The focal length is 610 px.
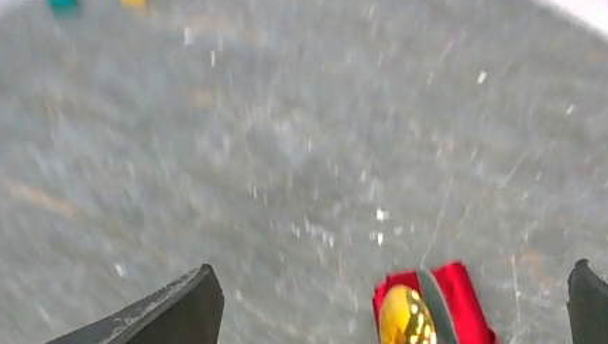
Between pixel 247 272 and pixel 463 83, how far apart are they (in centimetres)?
29.7

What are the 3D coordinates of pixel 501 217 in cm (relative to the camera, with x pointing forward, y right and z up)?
(52.8, 17.8, -4.1)

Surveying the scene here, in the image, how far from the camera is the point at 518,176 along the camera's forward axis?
55.3 cm

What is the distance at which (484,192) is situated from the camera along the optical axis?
1.793 ft

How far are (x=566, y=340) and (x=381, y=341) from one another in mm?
149

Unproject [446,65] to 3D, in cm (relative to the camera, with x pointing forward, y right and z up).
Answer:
(64.8, 15.4, 11.4)

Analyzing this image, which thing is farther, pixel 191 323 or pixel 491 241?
pixel 491 241

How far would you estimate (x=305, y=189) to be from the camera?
1.863 ft

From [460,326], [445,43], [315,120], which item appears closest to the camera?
[460,326]

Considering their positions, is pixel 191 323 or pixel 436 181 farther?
pixel 436 181

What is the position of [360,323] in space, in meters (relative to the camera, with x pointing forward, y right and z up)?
(0.485, 0.046, -0.122)

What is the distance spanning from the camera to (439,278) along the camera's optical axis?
49.1 cm

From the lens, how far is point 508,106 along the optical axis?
0.606m

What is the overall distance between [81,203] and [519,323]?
0.400 m

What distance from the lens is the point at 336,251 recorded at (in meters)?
0.527

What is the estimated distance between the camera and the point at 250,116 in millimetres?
627

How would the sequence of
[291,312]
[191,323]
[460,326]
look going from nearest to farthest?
[191,323], [460,326], [291,312]

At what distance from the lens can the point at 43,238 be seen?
56.5cm

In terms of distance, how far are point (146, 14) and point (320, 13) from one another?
0.644 ft

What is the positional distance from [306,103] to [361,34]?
0.383 feet

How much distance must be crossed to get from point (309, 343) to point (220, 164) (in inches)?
7.87

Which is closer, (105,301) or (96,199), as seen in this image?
(105,301)

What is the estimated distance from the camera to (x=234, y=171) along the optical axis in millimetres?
589
